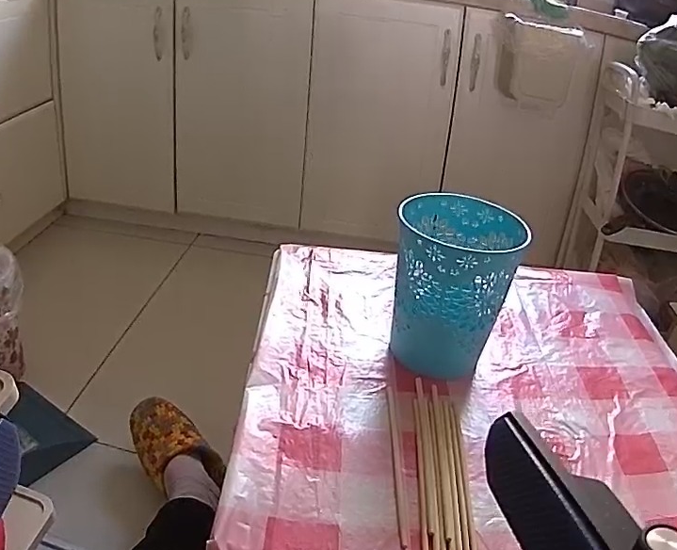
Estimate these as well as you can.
Operator: Can you see whether the upright turquoise perforated basket or the point at 371,168 is farther from the camera? Don't guess: give "absent" if it isn't shown.
Robot: point at 371,168
Operator: Find a red-and-white checked tablecloth and give the pixel. Don't guess: give "absent" if it isn't shown.
Robot: 612,396
Operator: How far off is the point at 169,421 from whoever took this picture in cm? Just the number.
Robot: 91.5
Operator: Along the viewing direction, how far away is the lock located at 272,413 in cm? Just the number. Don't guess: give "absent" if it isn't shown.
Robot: absent
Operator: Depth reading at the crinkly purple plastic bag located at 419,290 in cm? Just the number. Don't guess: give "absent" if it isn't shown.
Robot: absent
